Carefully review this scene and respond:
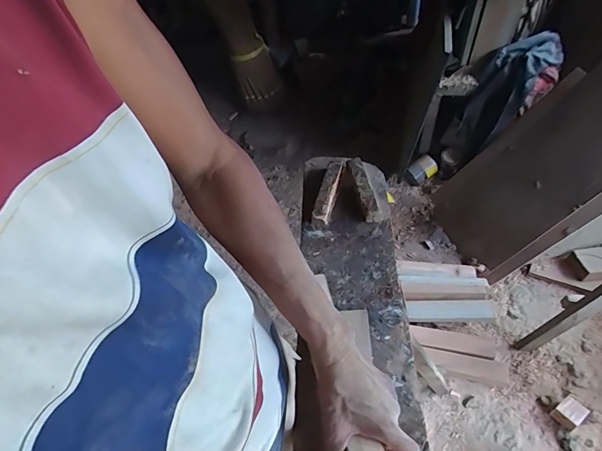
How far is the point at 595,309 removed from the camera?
3.493 ft

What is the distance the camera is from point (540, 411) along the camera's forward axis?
1204mm

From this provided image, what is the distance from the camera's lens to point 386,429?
439 mm

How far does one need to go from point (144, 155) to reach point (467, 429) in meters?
1.323

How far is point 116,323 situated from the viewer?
0.217 metres

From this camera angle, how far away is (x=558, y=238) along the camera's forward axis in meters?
1.376

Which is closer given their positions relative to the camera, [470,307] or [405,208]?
[470,307]

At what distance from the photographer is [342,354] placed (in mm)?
462

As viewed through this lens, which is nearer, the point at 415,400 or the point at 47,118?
the point at 47,118

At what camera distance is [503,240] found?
149.5 cm

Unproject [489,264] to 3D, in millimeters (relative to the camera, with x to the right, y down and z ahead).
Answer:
(724, 151, 1471)

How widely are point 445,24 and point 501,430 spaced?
1.358 m

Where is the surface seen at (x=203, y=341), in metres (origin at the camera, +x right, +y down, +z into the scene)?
(-0.075, 0.090, 0.295)

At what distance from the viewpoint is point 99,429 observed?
21.5cm

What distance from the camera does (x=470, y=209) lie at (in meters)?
1.621

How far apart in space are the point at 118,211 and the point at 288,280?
0.782 ft

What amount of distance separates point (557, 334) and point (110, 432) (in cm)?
133.9

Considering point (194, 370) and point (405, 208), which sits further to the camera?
point (405, 208)

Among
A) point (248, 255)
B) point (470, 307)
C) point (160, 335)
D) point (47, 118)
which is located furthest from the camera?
point (470, 307)

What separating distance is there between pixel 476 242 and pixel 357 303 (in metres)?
0.987

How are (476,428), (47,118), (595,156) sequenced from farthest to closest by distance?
(476,428) > (595,156) > (47,118)

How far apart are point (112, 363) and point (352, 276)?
24.41 inches

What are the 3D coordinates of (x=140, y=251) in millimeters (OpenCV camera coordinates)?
(-110, 18, 263)
